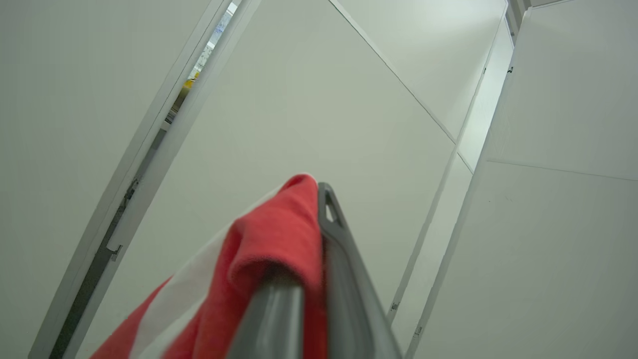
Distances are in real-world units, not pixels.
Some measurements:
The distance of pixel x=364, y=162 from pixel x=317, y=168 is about 18.9cm.
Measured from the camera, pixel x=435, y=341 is 87.9cm away.
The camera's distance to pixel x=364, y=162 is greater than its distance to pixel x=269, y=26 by 27.0cm.
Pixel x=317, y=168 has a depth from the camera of 69.3cm.
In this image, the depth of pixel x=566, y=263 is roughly 71.3cm.
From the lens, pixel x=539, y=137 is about 82.3cm away.
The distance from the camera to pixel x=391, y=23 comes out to 72.8cm.
